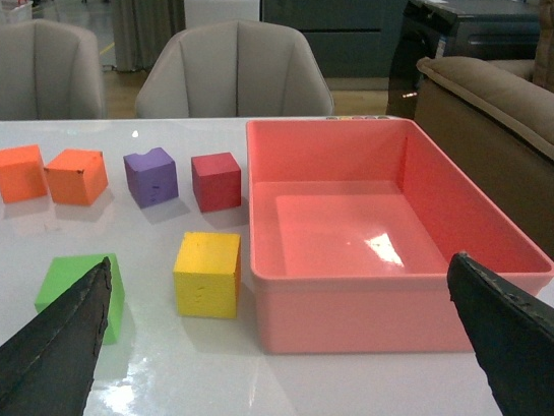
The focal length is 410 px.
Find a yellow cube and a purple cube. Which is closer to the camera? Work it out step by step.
Yellow cube: at (206, 265), depth ≈ 39.1 cm
Purple cube: at (150, 171), depth ≈ 56.6 cm
Depths: 39.1 < 56.6
Answer: yellow cube
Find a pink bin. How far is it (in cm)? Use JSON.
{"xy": [365, 212], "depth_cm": 57.0}
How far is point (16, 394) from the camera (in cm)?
6.4
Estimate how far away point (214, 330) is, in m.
0.405
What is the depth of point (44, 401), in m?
0.071
